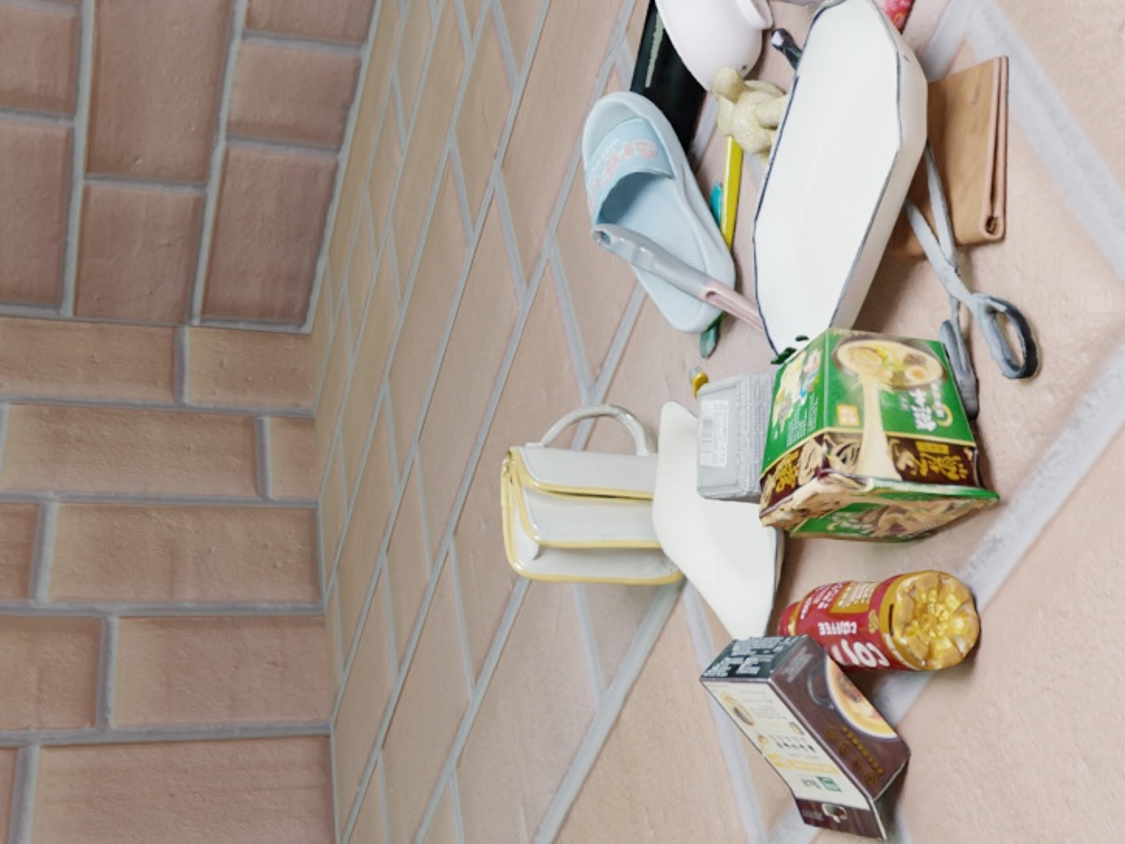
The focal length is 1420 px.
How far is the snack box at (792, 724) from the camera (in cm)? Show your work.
Opposite edges: (727, 646), (888, 833)
Real size across the view ≈ 16.0 cm
Size in the image = √((888 - 727)² + (833 - 646)²) = 247 px
Distance from the camera = focal length · real size / size in the image = 1420 · 16.0 / 247 = 92.0 cm
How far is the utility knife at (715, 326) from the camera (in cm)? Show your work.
Opposite edges: (721, 183), (712, 356)
Real size across the view ≈ 15.0 cm
Size in the image = √((721 - 712)² + (356 - 183)²) = 173 px
Distance from the camera = focal length · real size / size in the image = 1420 · 15.0 / 173 = 123.1 cm
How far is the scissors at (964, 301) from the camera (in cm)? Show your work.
Opposite edges: (928, 145), (1016, 380)
Real size across the view ≈ 15.0 cm
Size in the image = √((1016 - 928)² + (380 - 145)²) = 251 px
Distance from the camera = focal length · real size / size in the image = 1420 · 15.0 / 251 = 84.9 cm
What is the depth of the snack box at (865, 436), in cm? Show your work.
Opposite edges: (760, 495), (998, 497)
Real size across the view ≈ 14.3 cm
Size in the image = √((998 - 760)² + (497 - 495)²) = 238 px
Distance from the camera = focal length · real size / size in the image = 1420 · 14.3 / 238 = 85.3 cm
